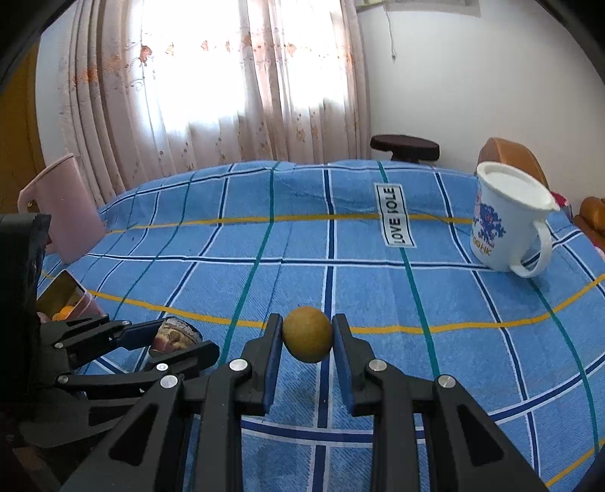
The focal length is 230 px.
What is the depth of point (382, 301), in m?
0.182
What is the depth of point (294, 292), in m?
0.201
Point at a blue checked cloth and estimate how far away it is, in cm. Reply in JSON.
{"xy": [265, 242], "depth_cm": 26.6}
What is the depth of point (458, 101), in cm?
137.8
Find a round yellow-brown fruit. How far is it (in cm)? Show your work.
Pixel: (307, 335)
Edge pixels: (307, 305), (307, 363)
Apparent size = 363 - 305 = 58 px
Real size ≈ 2.9 cm
Distance = focal length × real size / apparent size = 230 × 2.9 / 58 = 11.5 cm
